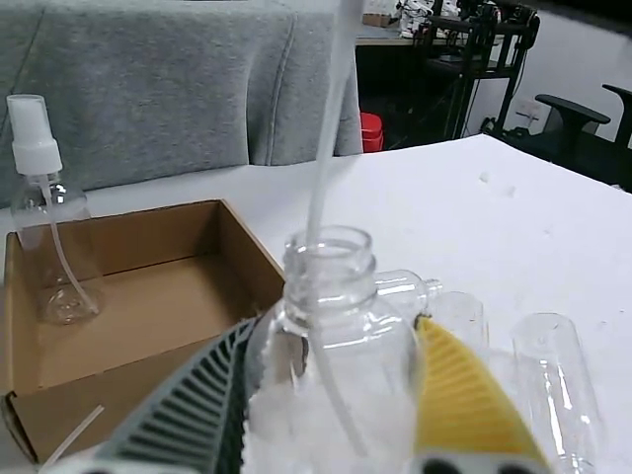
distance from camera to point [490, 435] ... 8cm.
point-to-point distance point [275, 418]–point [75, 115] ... 43cm.
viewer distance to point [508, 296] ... 38cm.
